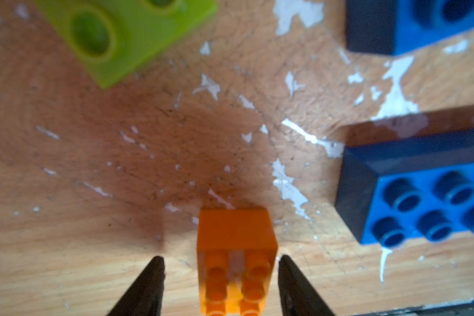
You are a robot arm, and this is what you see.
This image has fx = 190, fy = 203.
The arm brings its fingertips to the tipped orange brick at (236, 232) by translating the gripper 0.3 inches right, 1.0 inches up and 0.1 inches back.
